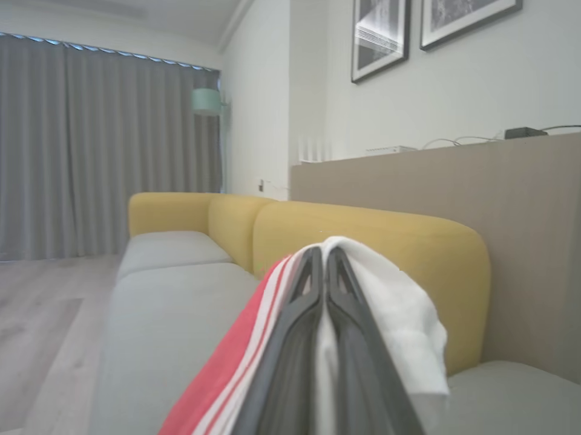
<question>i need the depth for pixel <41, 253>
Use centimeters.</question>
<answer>It's about 308.8 cm away.</answer>
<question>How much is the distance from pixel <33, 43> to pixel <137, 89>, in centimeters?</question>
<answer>Best guess: 92.1 cm.</answer>
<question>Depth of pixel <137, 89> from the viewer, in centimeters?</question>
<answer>Maybe 332.0 cm.</answer>
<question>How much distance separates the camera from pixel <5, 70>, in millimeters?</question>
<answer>I'd say 2867 mm.</answer>
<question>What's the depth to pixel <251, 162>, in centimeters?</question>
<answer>Estimated at 260.9 cm.</answer>
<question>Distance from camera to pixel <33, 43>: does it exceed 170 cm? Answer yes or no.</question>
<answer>Yes.</answer>
